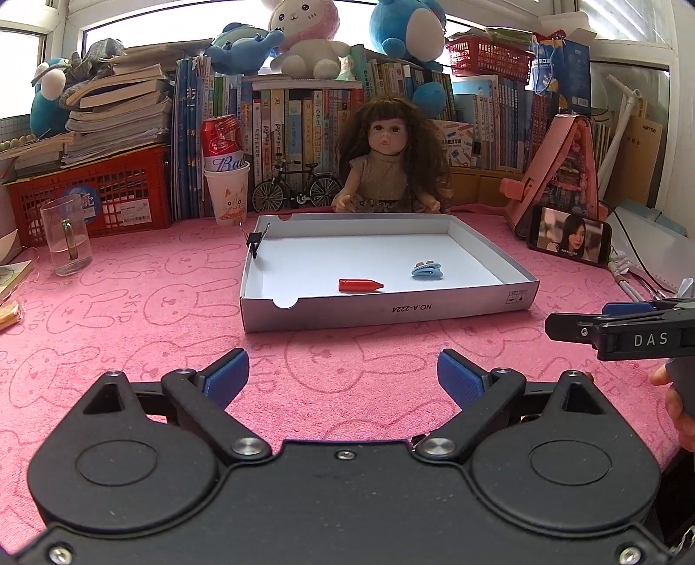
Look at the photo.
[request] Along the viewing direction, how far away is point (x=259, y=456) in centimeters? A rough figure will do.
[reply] 6
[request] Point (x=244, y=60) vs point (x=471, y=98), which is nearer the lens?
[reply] point (x=244, y=60)
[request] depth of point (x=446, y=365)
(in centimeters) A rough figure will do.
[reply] 13
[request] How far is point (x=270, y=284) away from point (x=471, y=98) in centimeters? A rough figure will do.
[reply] 59
